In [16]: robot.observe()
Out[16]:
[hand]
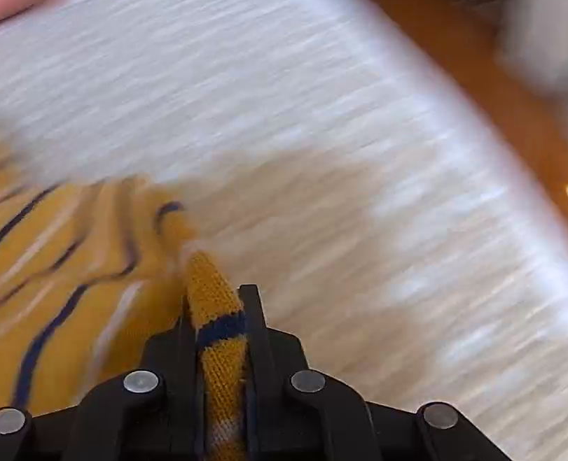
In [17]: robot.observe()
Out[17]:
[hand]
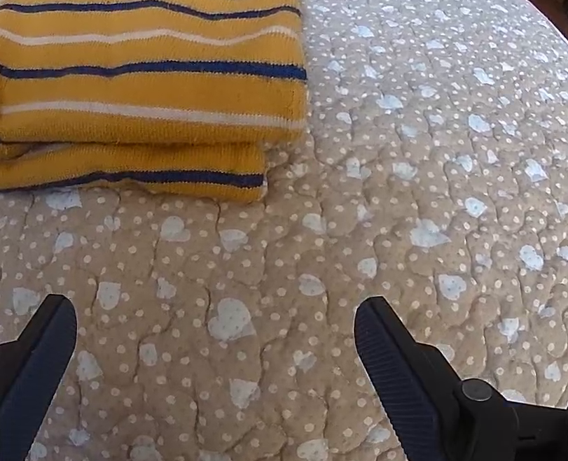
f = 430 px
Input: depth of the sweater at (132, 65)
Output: The camera sees the sweater at (132, 65) at a depth of 169 millimetres.
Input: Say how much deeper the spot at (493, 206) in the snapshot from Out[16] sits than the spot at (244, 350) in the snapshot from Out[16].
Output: The spot at (493, 206) in the snapshot from Out[16] sits deeper in the scene than the spot at (244, 350) in the snapshot from Out[16], by 152 millimetres.
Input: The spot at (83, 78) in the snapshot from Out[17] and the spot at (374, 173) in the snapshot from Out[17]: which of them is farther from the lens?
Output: When the spot at (83, 78) in the snapshot from Out[17] and the spot at (374, 173) in the snapshot from Out[17] are compared by camera distance, the farther is the spot at (374, 173) in the snapshot from Out[17].
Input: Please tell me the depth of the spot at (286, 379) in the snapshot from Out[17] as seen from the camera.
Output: The scene depth at the spot at (286, 379) in the snapshot from Out[17] is 153 millimetres.
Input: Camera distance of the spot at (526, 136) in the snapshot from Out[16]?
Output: Looking through the camera, the spot at (526, 136) in the snapshot from Out[16] is about 1316 millimetres away.
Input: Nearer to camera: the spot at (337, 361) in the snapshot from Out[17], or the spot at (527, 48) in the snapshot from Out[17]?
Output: Of the two, the spot at (337, 361) in the snapshot from Out[17] and the spot at (527, 48) in the snapshot from Out[17], the one nearest the camera is the spot at (337, 361) in the snapshot from Out[17].
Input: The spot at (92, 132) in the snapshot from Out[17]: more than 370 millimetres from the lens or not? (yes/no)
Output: no
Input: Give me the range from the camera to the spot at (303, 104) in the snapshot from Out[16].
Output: In camera coordinates, the spot at (303, 104) in the snapshot from Out[16] has a depth of 299 millimetres.
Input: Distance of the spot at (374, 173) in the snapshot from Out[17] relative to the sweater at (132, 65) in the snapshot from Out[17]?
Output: The direct distance between the sweater at (132, 65) in the snapshot from Out[17] and the spot at (374, 173) in the snapshot from Out[17] works out to 126 millimetres.
